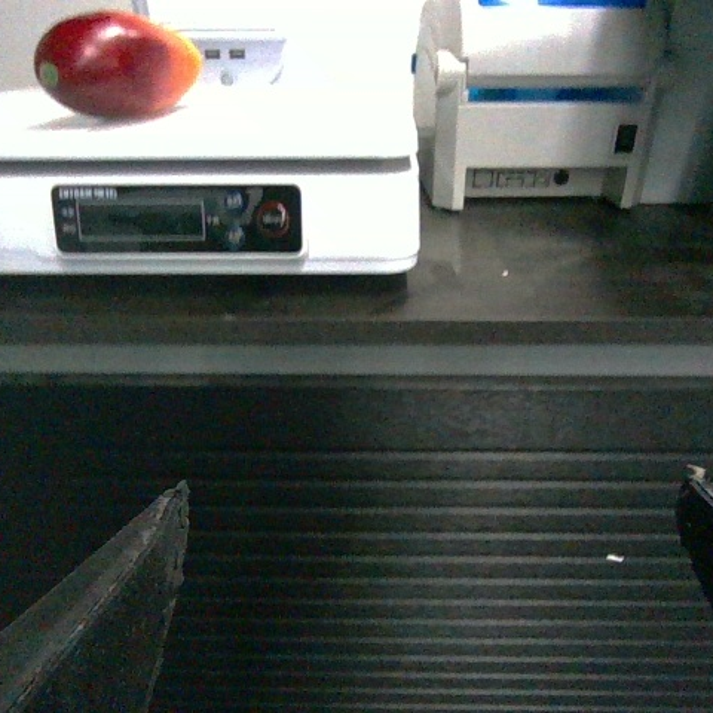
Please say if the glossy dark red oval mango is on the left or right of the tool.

left

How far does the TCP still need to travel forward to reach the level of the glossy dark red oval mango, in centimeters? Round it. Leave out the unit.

29

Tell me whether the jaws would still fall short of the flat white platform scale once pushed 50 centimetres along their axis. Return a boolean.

False

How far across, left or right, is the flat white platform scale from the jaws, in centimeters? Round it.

left: 13

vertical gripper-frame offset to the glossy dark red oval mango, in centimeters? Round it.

up: 5

